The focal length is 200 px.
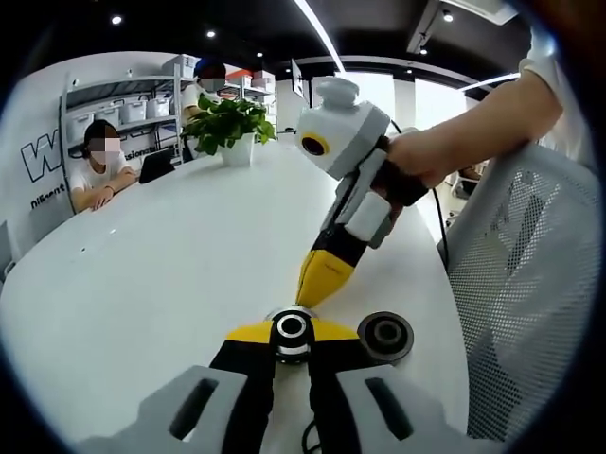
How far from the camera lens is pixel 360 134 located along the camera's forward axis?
0.441 ft

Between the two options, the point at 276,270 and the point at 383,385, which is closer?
the point at 383,385

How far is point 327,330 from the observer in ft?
0.316

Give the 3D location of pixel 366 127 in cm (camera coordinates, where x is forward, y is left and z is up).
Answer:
(13.4, -5.3, 7.9)

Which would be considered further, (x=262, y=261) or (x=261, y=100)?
(x=261, y=100)

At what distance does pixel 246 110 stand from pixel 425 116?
5.777 meters

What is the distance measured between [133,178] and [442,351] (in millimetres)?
1231

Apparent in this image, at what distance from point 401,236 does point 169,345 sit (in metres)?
0.289

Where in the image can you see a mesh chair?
(530, 285)

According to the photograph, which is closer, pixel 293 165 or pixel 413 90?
pixel 293 165

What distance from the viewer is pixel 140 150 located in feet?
6.266

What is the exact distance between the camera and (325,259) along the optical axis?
133 mm

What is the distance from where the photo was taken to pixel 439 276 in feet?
0.567

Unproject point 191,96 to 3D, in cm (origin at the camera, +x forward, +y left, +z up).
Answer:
(106.7, 78.5, 98.4)

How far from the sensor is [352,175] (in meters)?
0.178

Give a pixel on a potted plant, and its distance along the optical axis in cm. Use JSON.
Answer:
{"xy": [228, 124], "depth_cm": 62.8}

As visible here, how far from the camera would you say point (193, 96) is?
107.5cm

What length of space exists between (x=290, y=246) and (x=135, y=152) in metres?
2.879

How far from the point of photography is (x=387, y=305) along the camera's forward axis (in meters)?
0.151
